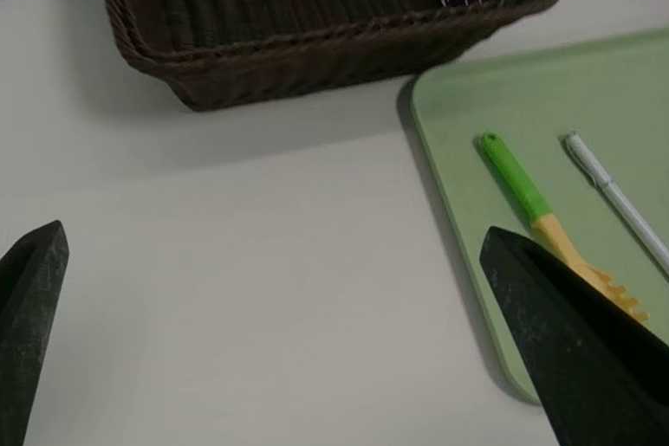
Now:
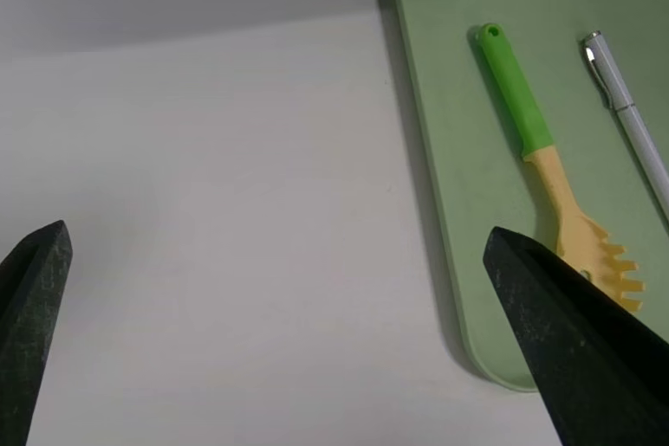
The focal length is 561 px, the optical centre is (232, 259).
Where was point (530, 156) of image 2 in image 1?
[536, 223]
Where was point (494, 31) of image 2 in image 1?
[492, 137]
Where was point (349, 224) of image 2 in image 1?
[398, 283]
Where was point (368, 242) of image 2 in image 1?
[414, 296]
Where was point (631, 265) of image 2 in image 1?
[635, 301]
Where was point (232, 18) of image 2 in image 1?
[295, 142]
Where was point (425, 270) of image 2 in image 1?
[464, 316]
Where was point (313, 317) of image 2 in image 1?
[376, 356]
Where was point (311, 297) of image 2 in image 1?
[373, 341]
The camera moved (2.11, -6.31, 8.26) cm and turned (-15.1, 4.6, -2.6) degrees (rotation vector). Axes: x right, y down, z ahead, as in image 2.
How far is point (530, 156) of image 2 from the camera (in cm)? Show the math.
In image 1: (536, 223)
Lens distortion: small
Without the rotation = (536, 223) rotated by (15.1, -4.6, 2.6) degrees = (498, 86)
Disparity in y = 86 - 156 = -70 px
Pixels from centre = 86 - 259 = -173 px
Depth = (focal length * move down - pixels from centre * move ahead) / disparity = (561 * (-6.31) - (-173) * 8.26) / (-70) = (-3539.91 - (-1428.98)) / (-70) = -2110.93 / (-70) = 30.2 cm
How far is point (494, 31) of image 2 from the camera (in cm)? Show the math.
In image 1: (492, 137)
Lens distortion: small
Without the rotation = (492, 137) rotated by (15.1, -4.6, 2.6) degrees = (469, -11)
Disparity in y = -11 - 31 = -42 px
Pixels from centre = -11 - 259 = -270 px
Depth = (focal length * move down - pixels from centre * move ahead) / disparity = (561 * (-6.31) - (-270) * 8.26) / (-42) = (-3539.91 - (-2230.2)) / (-42) = -1309.71 / (-42) = 31.2 cm
